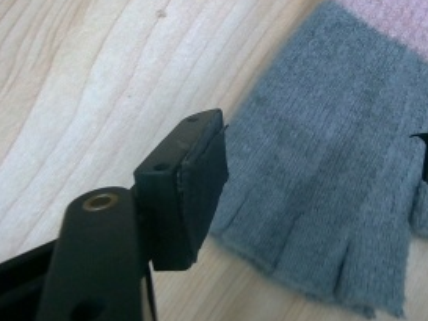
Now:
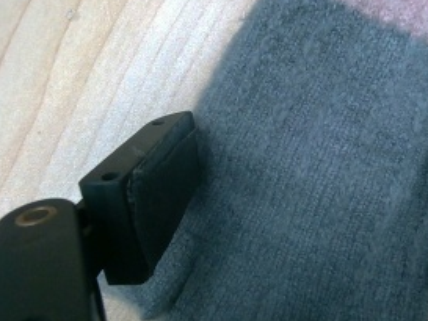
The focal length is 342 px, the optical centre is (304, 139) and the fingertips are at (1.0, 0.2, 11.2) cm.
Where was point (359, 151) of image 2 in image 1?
[369, 120]
